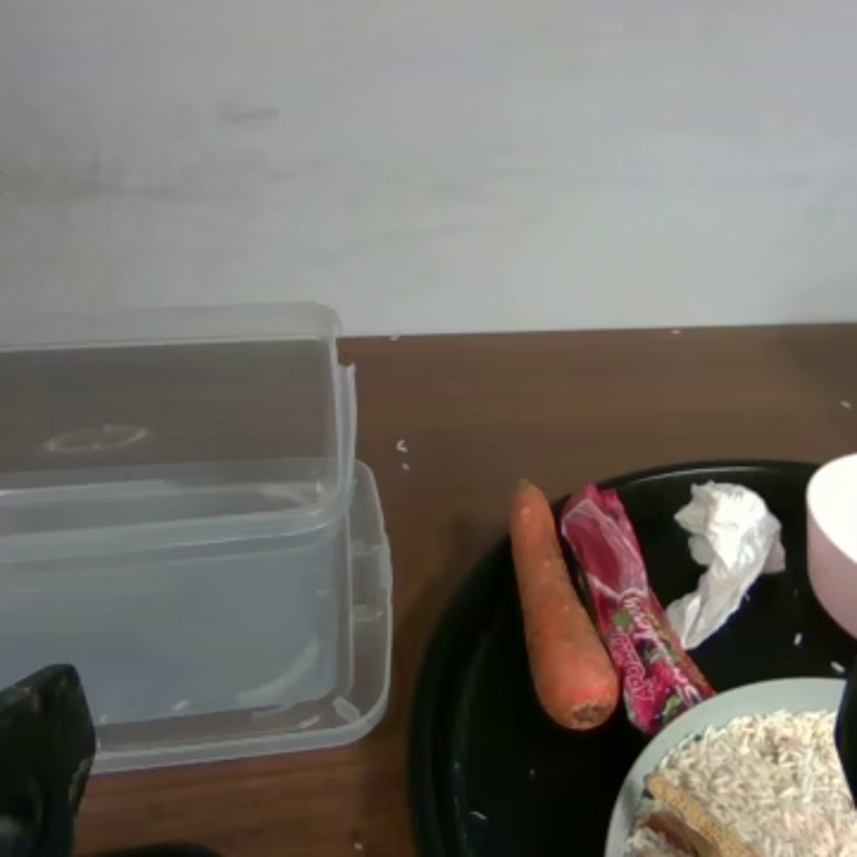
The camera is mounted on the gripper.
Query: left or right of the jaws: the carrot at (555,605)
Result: For the carrot at (555,605), it's right.
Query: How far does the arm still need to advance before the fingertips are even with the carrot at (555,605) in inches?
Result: 7.2 inches along the approach axis.
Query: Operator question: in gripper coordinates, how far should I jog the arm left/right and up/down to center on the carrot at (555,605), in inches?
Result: It's 1.4 inches to the right and 5.2 inches down.
